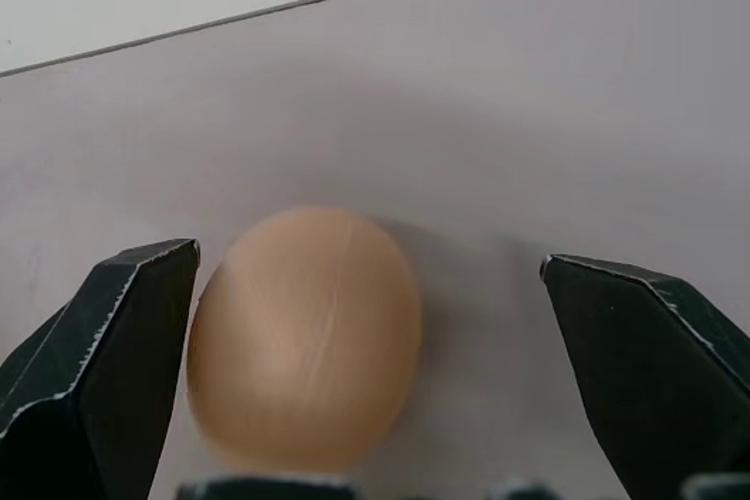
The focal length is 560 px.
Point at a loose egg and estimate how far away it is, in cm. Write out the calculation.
Position in the image: (306, 335)
Edges: (190, 337), (421, 341)
Size in the image = √((421 − 190)² + (341 − 337)²) = 231 px
Real size ≈ 3.8 cm
Distance from the camera = focal length × real size / size in the image = 560 × 3.8 / 231 = 9.2 cm
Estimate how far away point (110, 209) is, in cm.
12.5
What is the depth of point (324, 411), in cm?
8.5
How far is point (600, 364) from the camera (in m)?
0.08
